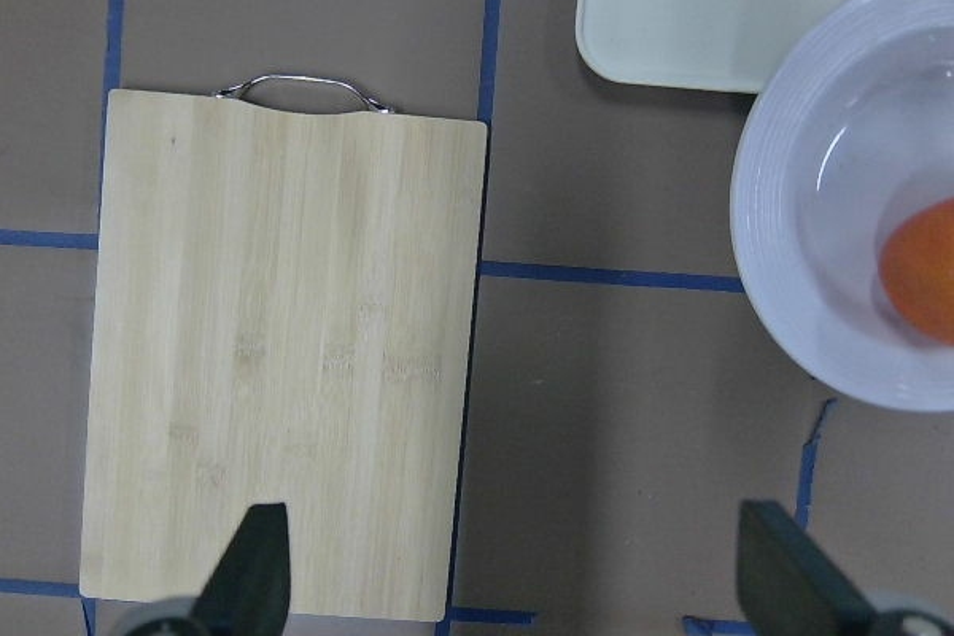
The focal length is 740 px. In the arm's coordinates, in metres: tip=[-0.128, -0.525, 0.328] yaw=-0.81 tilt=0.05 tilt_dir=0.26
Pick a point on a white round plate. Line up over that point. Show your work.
White round plate: pixel (846, 150)
Where the gripper would land: (457, 315)
Gap right in the image ≈ 0.240 m
Gap up in the image ≈ 0.101 m
Image right, in the arm's axes = (cos(yaw), sin(yaw)) = (cos(-0.81), sin(-0.81)) = (0.689, -0.724)
Image up, in the arm's axes = (-sin(yaw), cos(yaw)) = (0.724, 0.689)
Move = gap right × image right + gap up × image up = 0.240 × (0.689, -0.724) + 0.101 × (0.724, 0.689) = (0.238, -0.104) m
Target = tip + move = (-0.128, -0.525) + (0.238, -0.104) = (0.110, -0.629) m
Length of the move = √(0.238² + (-0.104)²) = 0.260 m
Lined up to begin with (within 0.02 m)? 0.260 ≥ 0.02, so no
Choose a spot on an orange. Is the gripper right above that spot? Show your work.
Orange: pixel (916, 258)
Where the gripper would land: (457, 315)
Gap right in the image ≈ 0.275 m
Gap up in the image ≈ 0.035 m
Image right, in the arm's axes = (cos(yaw), sin(yaw)) = (cos(-0.81), sin(-0.81)) = (0.689, -0.724)
Image up, in the arm's axes = (-sin(yaw), cos(yaw)) = (0.724, 0.689)
Move = gap right × image right + gap up × image up = 0.275 × (0.689, -0.724) + 0.035 × (0.724, 0.689) = (0.215, -0.175) m
Target = tip + move = (-0.128, -0.525) + (0.215, -0.175) = (0.087, -0.700) m
Length of the move = √(0.215² + (-0.175)²) = 0.277 m
Lined up (within 0.02 m)? 0.277 ≥ 0.02, so no
